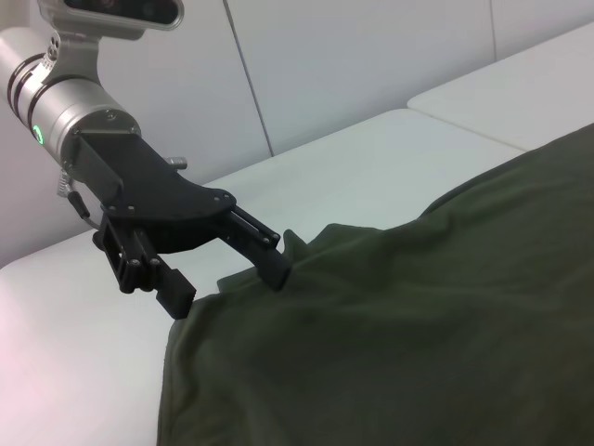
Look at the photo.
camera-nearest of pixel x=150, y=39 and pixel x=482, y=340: pixel x=482, y=340
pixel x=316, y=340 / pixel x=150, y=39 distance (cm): 48.9
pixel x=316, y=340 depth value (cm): 44.0
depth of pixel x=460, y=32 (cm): 88.6
